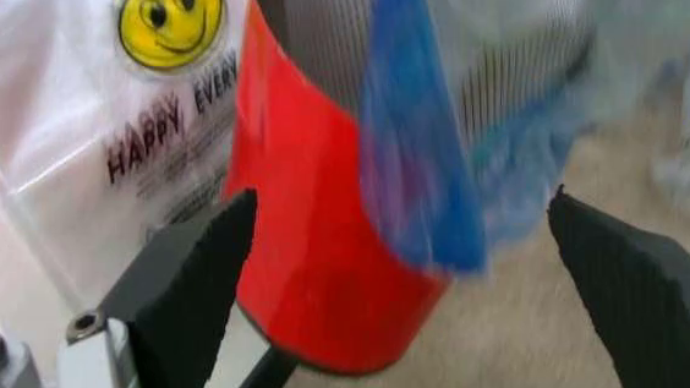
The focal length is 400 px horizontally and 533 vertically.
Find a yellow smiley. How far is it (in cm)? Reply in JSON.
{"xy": [171, 1], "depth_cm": 33.8}
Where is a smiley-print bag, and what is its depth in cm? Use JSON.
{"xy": [113, 10], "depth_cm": 29.9}
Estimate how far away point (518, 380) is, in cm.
47.1
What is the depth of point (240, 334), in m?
0.478
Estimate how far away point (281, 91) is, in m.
0.196
